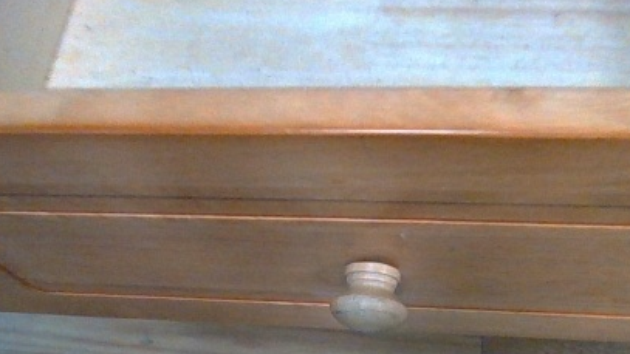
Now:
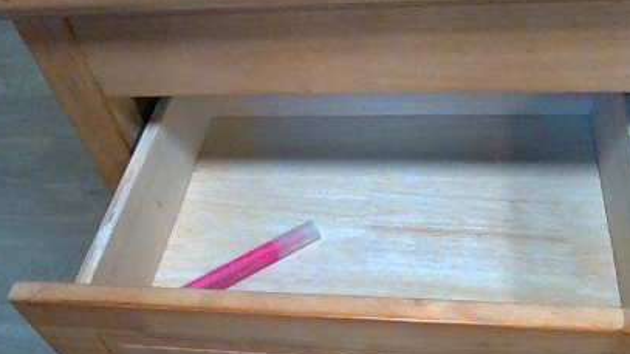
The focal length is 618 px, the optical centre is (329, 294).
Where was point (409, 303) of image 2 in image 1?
[496, 97]
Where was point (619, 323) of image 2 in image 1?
out of view
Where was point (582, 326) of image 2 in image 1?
out of view
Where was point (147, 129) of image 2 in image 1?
out of view
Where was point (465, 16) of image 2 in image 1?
out of view
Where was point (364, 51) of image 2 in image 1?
out of view
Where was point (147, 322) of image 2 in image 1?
out of view
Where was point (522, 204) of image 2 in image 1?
out of view
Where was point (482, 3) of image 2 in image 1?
out of view
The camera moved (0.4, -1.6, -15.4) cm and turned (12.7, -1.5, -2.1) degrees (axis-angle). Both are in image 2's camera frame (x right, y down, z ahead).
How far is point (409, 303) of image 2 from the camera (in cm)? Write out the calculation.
Match in image 1: (496, 97)
Lens distortion: small
Corrected for the turn = (496, 97) rotated by (-12.7, 1.5, 2.1) degrees = (510, 245)
Shift in x = 510 − 409 = 101 px
Pixels from centre = 510 − 329 = 181 px
Depth = (focal length × move right − pixels from centre × move ahead) ÷ shift = (618 × 0.4 − 181 × (-15.4)) ÷ 101 = (247.2 − (-2787.4)) ÷ 101 = 3034.6 ÷ 101 = 30.0 cm
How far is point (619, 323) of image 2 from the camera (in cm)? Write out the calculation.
Match in image 1: out of view, so can't triangulate
Estimated depth ≈ 27.5 cm
